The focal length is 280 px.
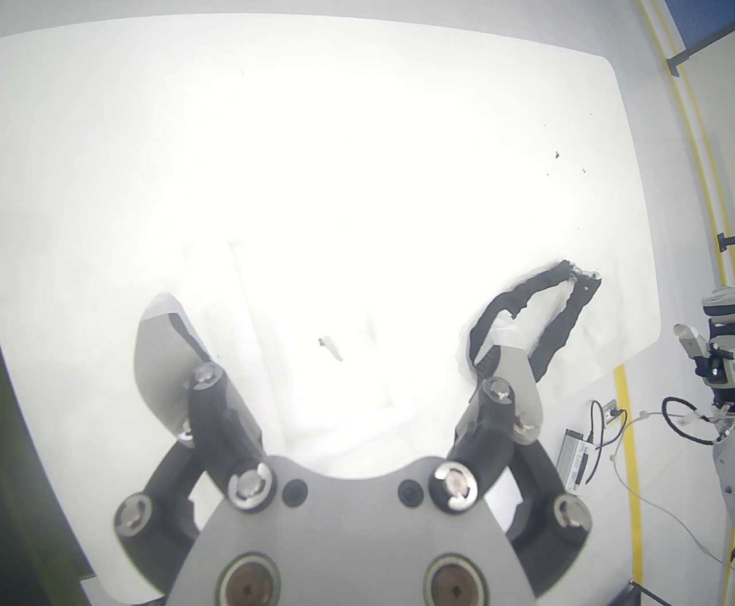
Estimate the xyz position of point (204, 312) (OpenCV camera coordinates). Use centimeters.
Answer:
(-15.5, 1.0, 27.6)

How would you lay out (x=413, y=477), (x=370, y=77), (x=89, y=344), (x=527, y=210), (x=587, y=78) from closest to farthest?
1. (x=413, y=477)
2. (x=89, y=344)
3. (x=370, y=77)
4. (x=527, y=210)
5. (x=587, y=78)

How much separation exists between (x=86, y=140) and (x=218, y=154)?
0.122 metres

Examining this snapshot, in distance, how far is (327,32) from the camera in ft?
1.028

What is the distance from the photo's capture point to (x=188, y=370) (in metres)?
0.090

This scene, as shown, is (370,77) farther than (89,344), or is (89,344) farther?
(370,77)

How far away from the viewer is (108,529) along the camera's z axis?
245mm

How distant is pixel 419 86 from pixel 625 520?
7.544 ft

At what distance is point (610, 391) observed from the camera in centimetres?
132.6

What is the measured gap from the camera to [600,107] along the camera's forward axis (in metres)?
0.475

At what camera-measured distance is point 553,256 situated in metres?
0.431

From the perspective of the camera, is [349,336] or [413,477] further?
[349,336]

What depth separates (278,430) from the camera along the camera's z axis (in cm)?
29.0

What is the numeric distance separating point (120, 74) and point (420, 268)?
385 mm

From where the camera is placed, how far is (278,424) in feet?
0.953

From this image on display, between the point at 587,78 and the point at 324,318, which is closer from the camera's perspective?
the point at 324,318

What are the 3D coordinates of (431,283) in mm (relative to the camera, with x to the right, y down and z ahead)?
(98, -26, 360)

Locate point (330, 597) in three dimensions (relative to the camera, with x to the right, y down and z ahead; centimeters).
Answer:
(-0.5, 5.1, 4.4)

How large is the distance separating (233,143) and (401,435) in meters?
0.392

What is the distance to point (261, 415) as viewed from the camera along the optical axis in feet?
0.945

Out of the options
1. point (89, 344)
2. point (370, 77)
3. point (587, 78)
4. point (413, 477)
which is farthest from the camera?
point (587, 78)

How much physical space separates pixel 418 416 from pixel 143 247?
14.40 inches

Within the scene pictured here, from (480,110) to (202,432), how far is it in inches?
19.46
